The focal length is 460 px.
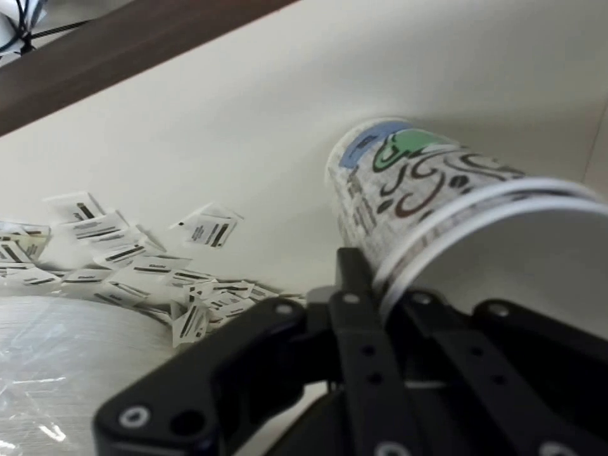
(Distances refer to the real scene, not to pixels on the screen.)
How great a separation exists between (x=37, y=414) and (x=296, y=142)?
21.0cm

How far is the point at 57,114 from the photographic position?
197 millimetres

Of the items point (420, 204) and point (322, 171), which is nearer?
point (420, 204)

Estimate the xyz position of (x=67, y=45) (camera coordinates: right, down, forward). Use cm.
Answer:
(-11.4, -8.8, 21.7)

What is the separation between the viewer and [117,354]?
30.7 cm

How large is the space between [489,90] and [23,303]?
11.86 inches

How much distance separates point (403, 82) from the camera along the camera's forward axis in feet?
0.72

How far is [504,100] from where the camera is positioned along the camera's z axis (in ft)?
0.80

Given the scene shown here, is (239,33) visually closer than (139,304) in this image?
Yes

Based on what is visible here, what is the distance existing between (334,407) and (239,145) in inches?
6.56

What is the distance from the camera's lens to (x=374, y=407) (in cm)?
8.0

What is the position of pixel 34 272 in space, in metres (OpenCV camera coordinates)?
(-0.173, 0.029, 0.288)

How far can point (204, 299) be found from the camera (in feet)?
1.19

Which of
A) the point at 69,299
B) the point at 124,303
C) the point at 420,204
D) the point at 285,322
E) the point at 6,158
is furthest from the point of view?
the point at 124,303

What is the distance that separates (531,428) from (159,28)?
195 mm

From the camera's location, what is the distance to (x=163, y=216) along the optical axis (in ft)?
0.88

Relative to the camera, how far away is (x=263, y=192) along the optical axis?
26.8cm

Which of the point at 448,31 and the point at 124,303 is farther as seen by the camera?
the point at 124,303

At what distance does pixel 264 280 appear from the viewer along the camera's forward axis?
0.36 m

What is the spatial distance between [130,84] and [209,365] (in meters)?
0.14

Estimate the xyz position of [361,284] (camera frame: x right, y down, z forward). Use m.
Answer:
(0.017, 0.017, 0.139)

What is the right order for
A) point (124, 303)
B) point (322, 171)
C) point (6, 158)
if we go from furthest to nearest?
point (124, 303) > point (322, 171) > point (6, 158)

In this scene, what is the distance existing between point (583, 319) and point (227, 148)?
171 millimetres
